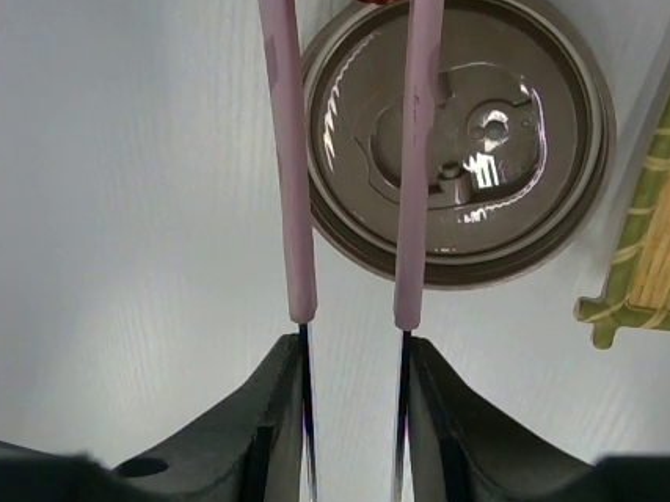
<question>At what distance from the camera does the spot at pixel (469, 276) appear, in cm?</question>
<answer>About 24.6 centimeters.</answer>
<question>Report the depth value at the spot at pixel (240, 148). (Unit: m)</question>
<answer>About 0.253 meters.</answer>
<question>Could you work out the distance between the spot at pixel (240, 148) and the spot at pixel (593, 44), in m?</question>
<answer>About 0.137 meters.</answer>
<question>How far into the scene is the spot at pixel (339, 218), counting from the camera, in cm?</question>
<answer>About 24.9 centimeters.</answer>
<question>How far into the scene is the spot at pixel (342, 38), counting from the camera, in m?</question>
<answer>About 0.209 meters.</answer>
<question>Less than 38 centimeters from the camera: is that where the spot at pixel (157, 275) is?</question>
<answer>Yes.</answer>
